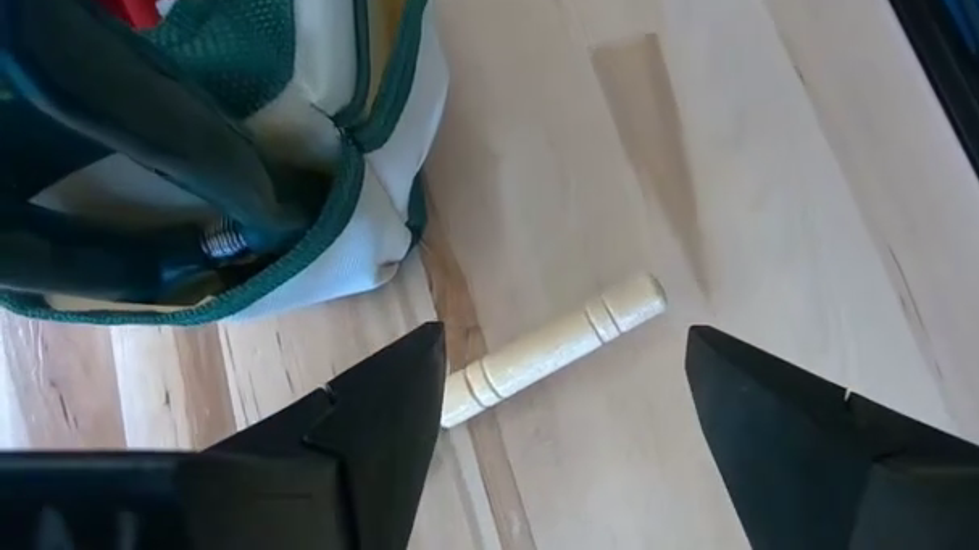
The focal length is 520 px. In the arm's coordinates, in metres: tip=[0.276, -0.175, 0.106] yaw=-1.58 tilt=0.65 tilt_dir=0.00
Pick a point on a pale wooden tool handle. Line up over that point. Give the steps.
Pale wooden tool handle: pixel (513, 366)
Going straight down, the gripper lands at: (548, 388)
Gap right in the image ≈ -0.013 m
Gap up in the image ≈ 0.007 m
Image right, in the arm's axes = (cos(yaw), sin(yaw)) = (cos(-1.58), sin(-1.58)) = (-0.009, -1.000)
Image up, in the arm's axes = (-sin(yaw), cos(yaw)) = (1.000, -0.009)
Move = gap right × image right + gap up × image up = -0.013 × (-0.009, -1.000) + 0.007 × (1.000, -0.009) = (0.007, 0.013) m
Goal = tip + move = (0.276, -0.175) + (0.007, 0.013) = (0.283, -0.162) m
Distance to move = √(0.007² + 0.013²) = 0.015 m
Lined up to begin with (within 0.02 m)? 0.015 < 0.02, so yes
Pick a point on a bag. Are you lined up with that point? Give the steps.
Bag: pixel (292, 162)
Going straight down, the gripper lands at: (548, 388)
Gap right in the image ≈ -0.058 m
Gap up in the image ≈ 0.039 m
Image right, in the arm's axes = (cos(yaw), sin(yaw)) = (cos(-1.58), sin(-1.58)) = (-0.009, -1.000)
Image up, in the arm's axes = (-sin(yaw), cos(yaw)) = (1.000, -0.009)
Move = gap right × image right + gap up × image up = -0.058 × (-0.009, -1.000) + 0.039 × (1.000, -0.009) = (0.040, 0.058) m
Goal = tip + move = (0.276, -0.175) + (0.040, 0.058) = (0.316, -0.117) m
Distance to move = √(0.040² + 0.058²) = 0.070 m
Lined up (within 0.02 m)? 0.070 ≥ 0.02, so no
